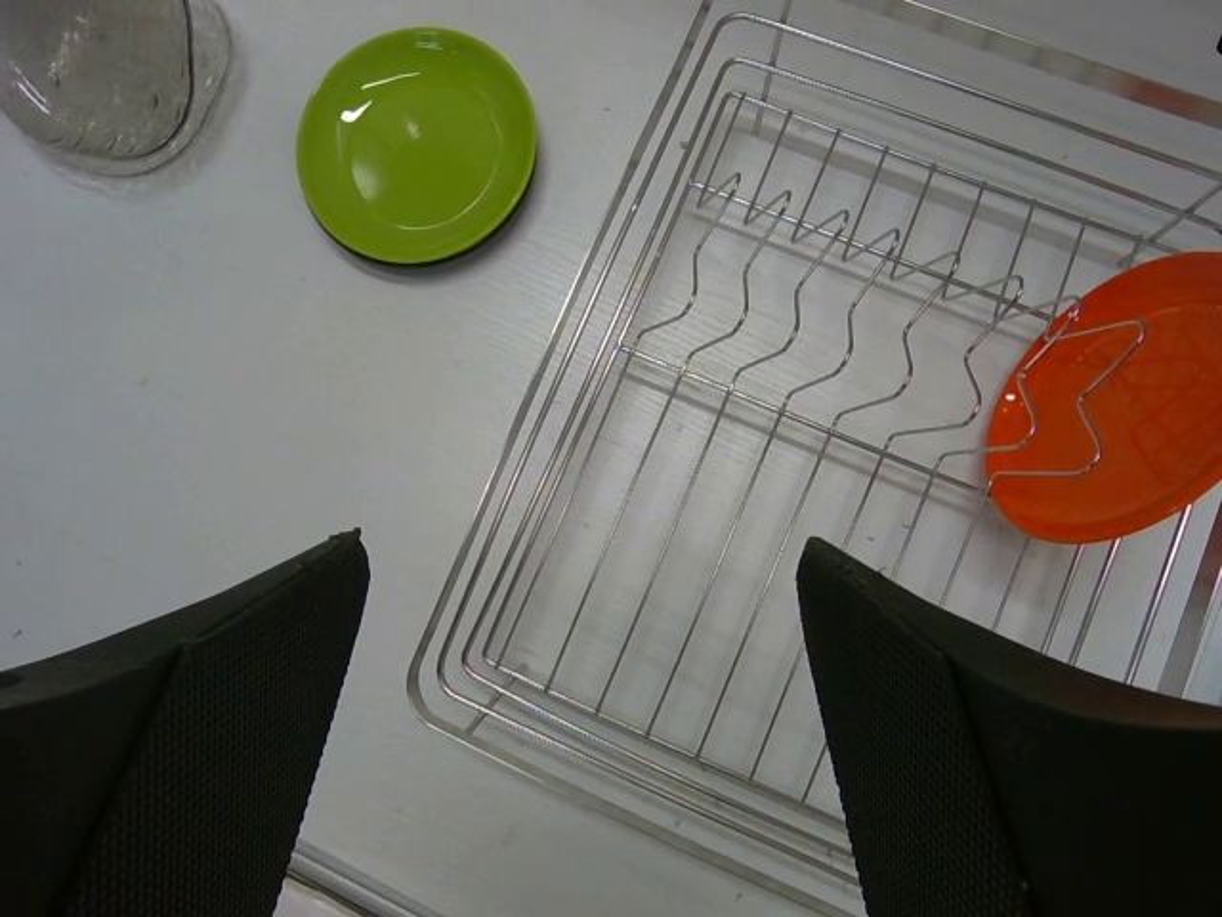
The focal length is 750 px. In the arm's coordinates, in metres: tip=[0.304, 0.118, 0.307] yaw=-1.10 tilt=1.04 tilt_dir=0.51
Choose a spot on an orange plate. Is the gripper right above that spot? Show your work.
Orange plate: pixel (1156, 409)
Where the gripper would land: (639, 572)
Gap right in the image ~ 0.238 m
Gap up in the image ~ 0.072 m
Image right, in the arm's axes = (cos(yaw), sin(yaw)) = (cos(-1.10), sin(-1.10)) = (0.454, -0.891)
Image up, in the arm's axes = (-sin(yaw), cos(yaw)) = (0.891, 0.454)
Move = gap right * image right + gap up * image up = 0.238 * (0.454, -0.891) + 0.072 * (0.891, 0.454) = (0.172, -0.179) m
Target = tip + move = (0.304, 0.118) + (0.172, -0.179) = (0.476, -0.061) m
Distance to move = sqrt(0.172**2 + (-0.179)**2) = 0.248 m
Lined up (within 0.02 m)? 0.248 >= 0.02, so no
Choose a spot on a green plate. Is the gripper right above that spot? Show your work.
Green plate: pixel (417, 138)
Where the gripper would land: (639, 572)
Gap right in the image ~ -0.140 m
Gap up in the image ~ 0.271 m
Image right, in the arm's axes = (cos(yaw), sin(yaw)) = (cos(-1.10), sin(-1.10)) = (0.454, -0.891)
Image up, in the arm's axes = (-sin(yaw), cos(yaw)) = (0.891, 0.454)
Move = gap right * image right + gap up * image up = -0.140 * (0.454, -0.891) + 0.271 * (0.891, 0.454) = (0.178, 0.248) m
Target = tip + move = (0.304, 0.118) + (0.178, 0.248) = (0.482, 0.366) m
Distance to move = sqrt(0.178**2 + 0.248**2) = 0.305 m
Lined up (within 0.02 m)? 0.305 >= 0.02, so no
